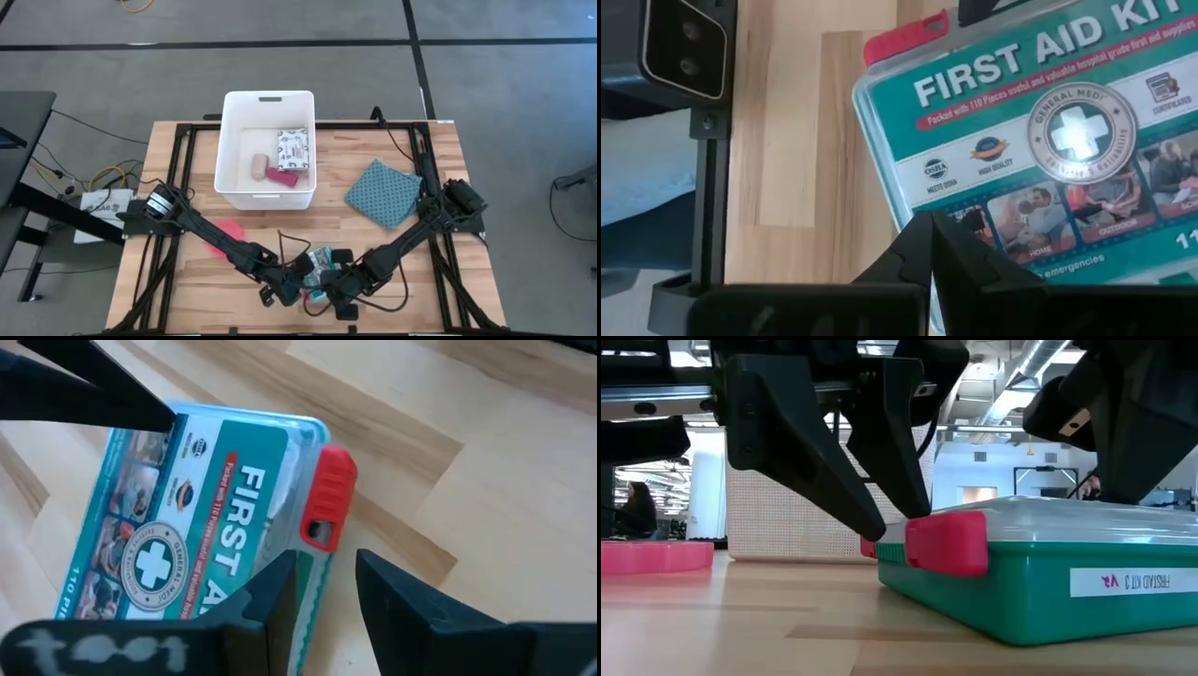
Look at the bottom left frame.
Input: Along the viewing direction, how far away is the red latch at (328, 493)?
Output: 111 mm.
